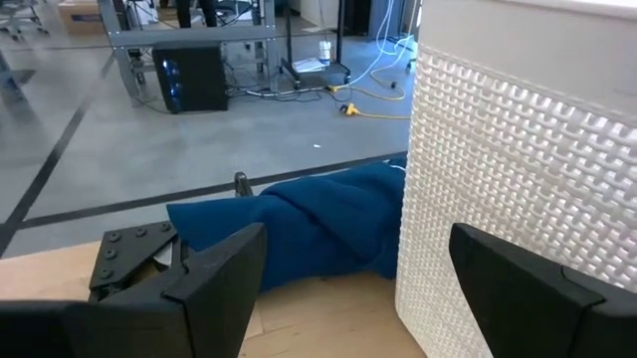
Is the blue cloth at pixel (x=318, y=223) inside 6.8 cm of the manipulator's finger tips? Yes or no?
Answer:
no
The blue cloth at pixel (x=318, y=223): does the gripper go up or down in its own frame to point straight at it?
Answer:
down
